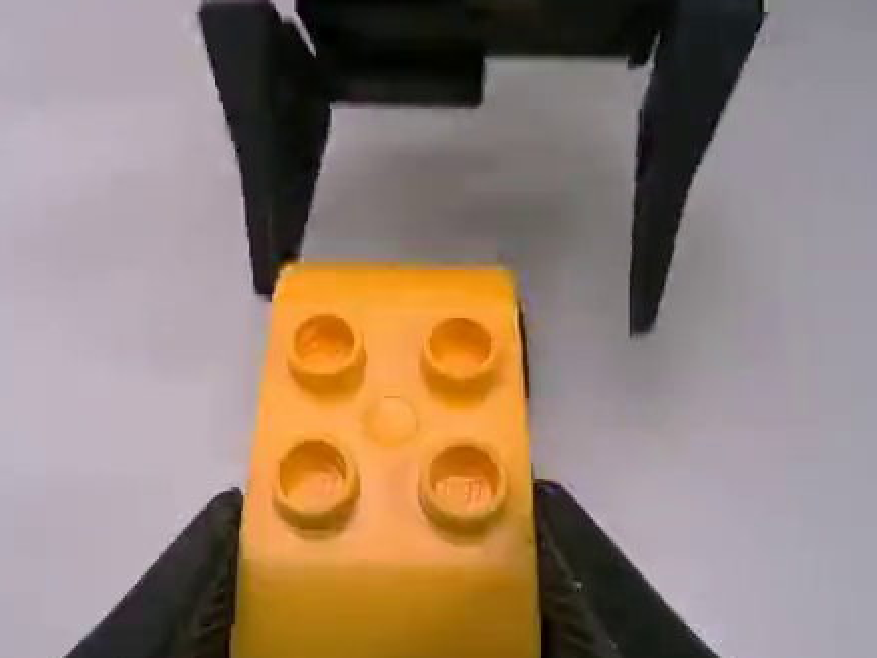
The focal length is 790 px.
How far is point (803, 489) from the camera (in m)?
0.202
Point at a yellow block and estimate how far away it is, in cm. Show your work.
Pixel: (389, 560)
Edges: (248, 491), (532, 491)
Span in the image = 532 - 248 = 284 px
True span ≈ 3.1 cm
Depth = focal length · true span / span in the image = 790 · 3.1 / 284 = 8.6 cm
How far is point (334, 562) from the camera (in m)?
0.082
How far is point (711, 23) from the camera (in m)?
0.173
